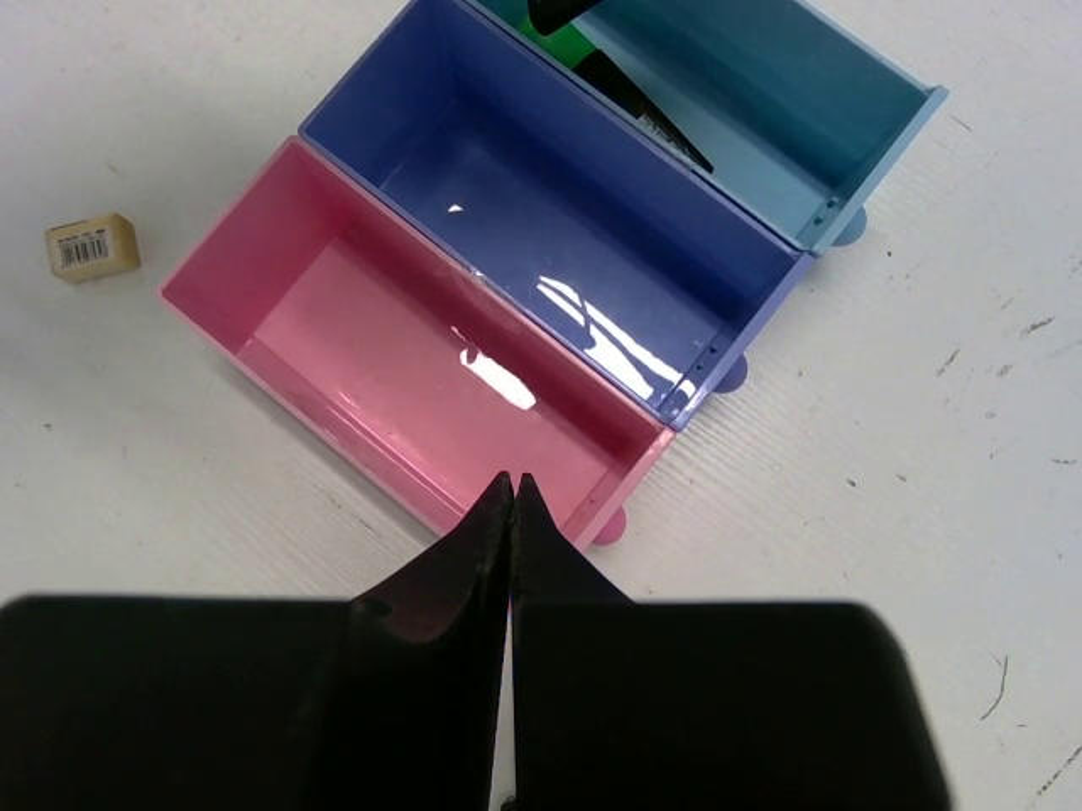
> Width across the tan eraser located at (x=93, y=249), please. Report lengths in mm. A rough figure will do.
Roughly 25 mm.
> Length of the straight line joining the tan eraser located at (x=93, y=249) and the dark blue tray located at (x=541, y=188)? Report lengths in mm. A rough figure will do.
About 198 mm, straight-line.
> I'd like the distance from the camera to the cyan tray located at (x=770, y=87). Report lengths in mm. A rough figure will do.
Close to 271 mm.
